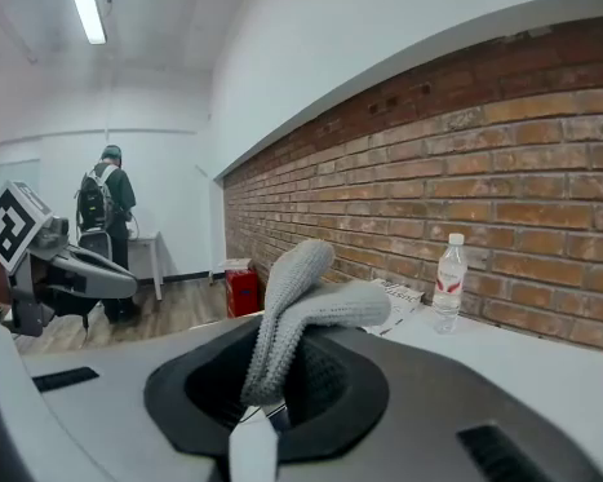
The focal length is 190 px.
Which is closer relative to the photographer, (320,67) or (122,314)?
(320,67)

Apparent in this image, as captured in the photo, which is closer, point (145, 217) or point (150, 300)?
point (150, 300)

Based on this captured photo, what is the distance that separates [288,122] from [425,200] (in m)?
0.664

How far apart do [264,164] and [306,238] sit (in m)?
0.712

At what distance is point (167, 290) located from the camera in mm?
2172

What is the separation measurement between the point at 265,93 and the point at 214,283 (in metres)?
2.389

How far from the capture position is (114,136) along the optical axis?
1.661 meters

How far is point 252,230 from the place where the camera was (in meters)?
1.676

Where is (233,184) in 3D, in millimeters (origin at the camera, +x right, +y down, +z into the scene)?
(-779, -650, 2074)

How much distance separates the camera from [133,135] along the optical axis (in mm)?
1811

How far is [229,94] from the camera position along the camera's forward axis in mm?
1497

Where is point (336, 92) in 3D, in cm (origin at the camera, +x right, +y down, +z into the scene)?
(13.6, -50.6, 56.6)

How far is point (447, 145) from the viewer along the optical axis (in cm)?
43.6

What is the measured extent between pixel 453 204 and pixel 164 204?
2.906m

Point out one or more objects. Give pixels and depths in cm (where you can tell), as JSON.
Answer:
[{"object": "person", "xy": [109, 208]}, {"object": "cloth", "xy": [309, 301], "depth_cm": 9.5}]

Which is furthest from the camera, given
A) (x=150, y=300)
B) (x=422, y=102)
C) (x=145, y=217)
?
(x=145, y=217)

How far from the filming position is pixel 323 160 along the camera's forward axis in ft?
2.776

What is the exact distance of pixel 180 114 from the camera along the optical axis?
2095 mm
